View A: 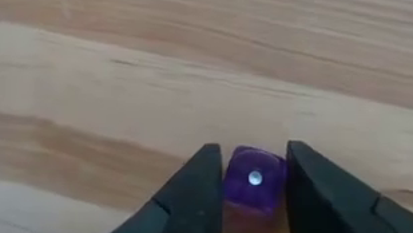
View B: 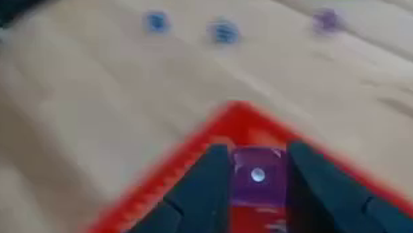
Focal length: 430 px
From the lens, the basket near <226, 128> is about 249 mm away.
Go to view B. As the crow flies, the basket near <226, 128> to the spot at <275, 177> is 155 mm.
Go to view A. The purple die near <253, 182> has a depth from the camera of 103 mm.
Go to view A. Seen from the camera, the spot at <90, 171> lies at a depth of 119 mm.
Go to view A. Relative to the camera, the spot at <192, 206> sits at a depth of 73 mm.
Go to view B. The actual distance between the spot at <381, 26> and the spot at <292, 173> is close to 289 mm.
